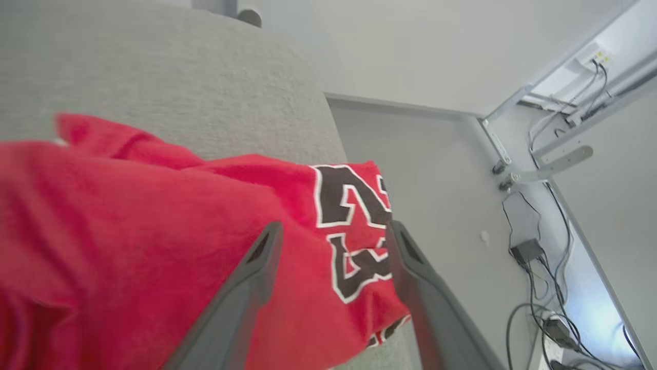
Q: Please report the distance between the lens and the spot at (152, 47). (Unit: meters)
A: 0.238
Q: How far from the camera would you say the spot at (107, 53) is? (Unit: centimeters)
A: 21.2
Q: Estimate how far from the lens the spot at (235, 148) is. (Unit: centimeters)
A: 21.1
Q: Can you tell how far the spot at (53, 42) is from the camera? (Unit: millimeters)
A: 196
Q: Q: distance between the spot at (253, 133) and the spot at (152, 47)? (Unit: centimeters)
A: 13.5
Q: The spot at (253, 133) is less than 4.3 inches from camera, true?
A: No.
